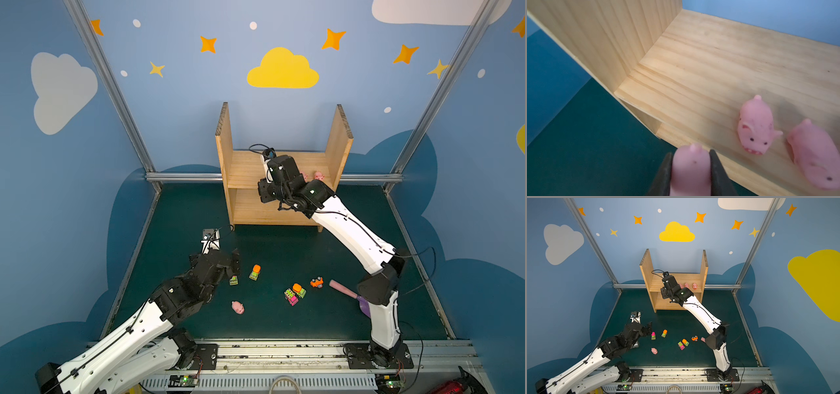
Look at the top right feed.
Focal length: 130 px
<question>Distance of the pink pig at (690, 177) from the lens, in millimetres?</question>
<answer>around 84 millimetres</answer>
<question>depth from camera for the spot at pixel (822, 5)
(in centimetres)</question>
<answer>around 22.8 centimetres</answer>
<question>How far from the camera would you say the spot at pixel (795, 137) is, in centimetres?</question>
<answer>around 12.3 centimetres</answer>
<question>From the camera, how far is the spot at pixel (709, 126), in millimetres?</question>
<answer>around 148 millimetres</answer>
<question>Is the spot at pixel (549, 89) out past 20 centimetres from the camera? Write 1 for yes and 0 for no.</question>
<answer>1</answer>
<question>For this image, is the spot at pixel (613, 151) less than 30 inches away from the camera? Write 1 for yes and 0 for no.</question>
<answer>1</answer>
